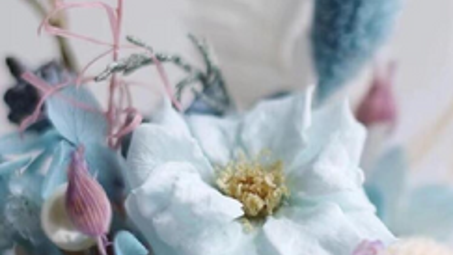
**What distance separates the pale blue flower seen at [252, 201] from the camera? [cm] Answer in JSON.**
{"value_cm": 29.8}

**What's the depth of the white pearl bead seen at [62, 224] in this frame? [cm] Answer in JSON.**
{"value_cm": 28.7}

**What's the distance to pixel [220, 149] from the camera position? [cm] Answer in JSON.**
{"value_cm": 30.7}

